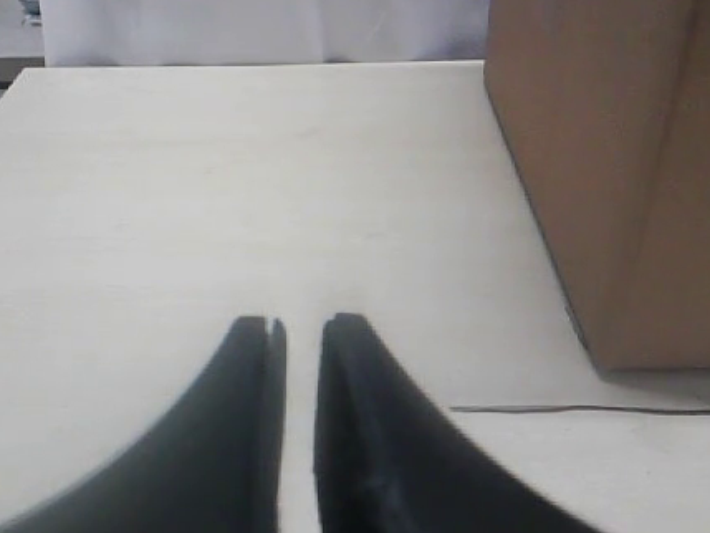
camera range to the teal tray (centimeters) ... Can't see any teal tray
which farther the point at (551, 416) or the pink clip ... Not in frame
estimated depth of the plain box (centimeters) ... 28.2
